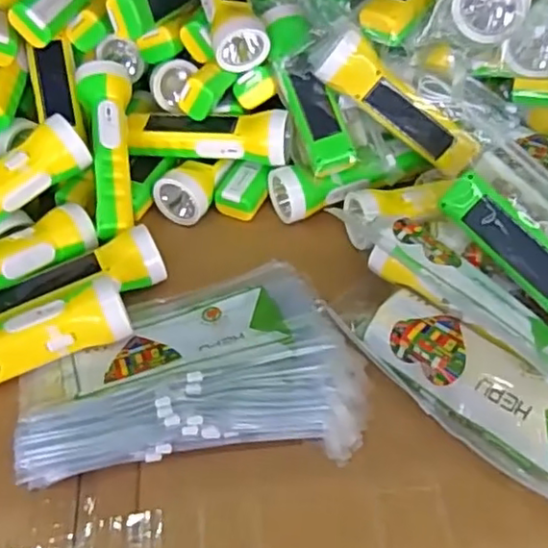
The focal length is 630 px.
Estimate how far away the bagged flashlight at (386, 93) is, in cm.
58.3
